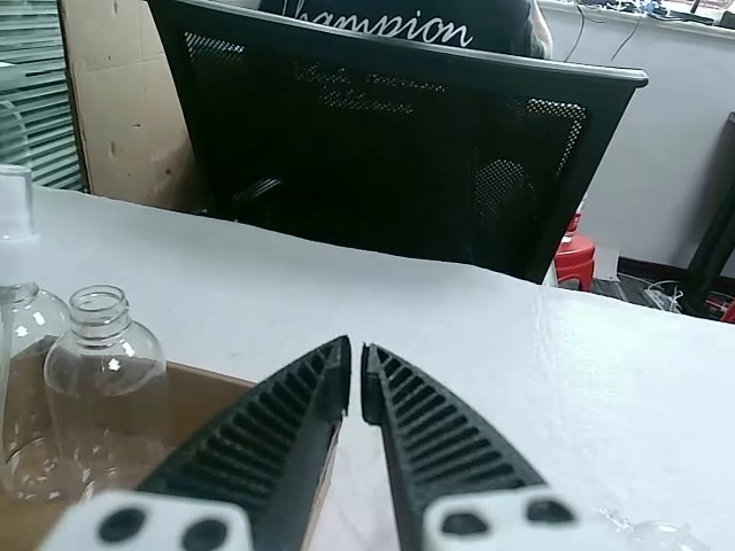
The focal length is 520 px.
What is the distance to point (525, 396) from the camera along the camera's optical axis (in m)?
0.336

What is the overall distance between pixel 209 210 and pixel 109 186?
57.3cm

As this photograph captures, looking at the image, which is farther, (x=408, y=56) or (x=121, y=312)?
(x=408, y=56)

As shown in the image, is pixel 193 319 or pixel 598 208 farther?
pixel 598 208

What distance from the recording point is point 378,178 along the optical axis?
0.533 metres

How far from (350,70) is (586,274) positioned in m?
1.176

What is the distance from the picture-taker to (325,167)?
1.784 ft

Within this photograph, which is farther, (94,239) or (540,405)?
(94,239)

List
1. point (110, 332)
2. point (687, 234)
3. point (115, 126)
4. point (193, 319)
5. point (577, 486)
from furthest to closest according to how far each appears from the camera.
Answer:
point (687, 234) > point (115, 126) > point (193, 319) > point (577, 486) > point (110, 332)

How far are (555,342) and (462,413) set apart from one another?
0.310 m

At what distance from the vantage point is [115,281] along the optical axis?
384 mm

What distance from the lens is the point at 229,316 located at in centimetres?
36.7

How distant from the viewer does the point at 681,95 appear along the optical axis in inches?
69.29

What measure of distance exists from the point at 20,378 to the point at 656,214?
2132 mm

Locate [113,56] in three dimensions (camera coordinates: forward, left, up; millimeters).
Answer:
(1058, 540, 447)

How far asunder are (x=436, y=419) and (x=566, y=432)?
0.241 meters

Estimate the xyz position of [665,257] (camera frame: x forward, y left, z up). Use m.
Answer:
(2.023, -1.119, 0.071)

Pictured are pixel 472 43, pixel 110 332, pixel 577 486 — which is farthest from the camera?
pixel 472 43

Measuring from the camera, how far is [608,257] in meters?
2.039

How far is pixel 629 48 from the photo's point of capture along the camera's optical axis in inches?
68.25

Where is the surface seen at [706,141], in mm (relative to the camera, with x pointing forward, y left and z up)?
(1806, -1145, 467)

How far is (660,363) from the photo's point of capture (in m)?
0.389

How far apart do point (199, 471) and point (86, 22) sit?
3.738 ft
